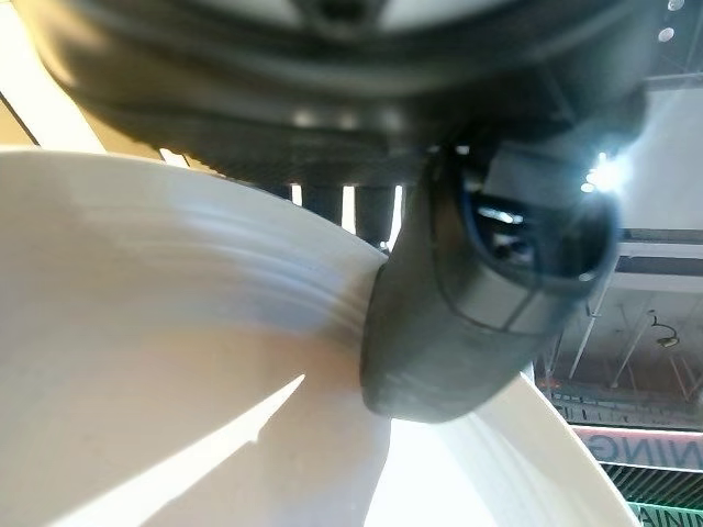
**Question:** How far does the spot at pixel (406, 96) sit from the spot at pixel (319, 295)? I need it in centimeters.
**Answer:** 5.7 centimeters

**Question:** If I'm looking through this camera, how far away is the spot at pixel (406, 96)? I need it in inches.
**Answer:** 2.1 inches

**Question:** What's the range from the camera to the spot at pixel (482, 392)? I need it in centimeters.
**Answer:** 6.7 centimeters

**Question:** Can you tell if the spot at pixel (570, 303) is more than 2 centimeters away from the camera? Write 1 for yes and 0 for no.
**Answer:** 1

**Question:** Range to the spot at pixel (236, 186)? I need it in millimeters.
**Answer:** 84 millimeters

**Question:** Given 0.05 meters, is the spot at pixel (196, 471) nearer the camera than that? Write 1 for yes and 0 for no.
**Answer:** 0

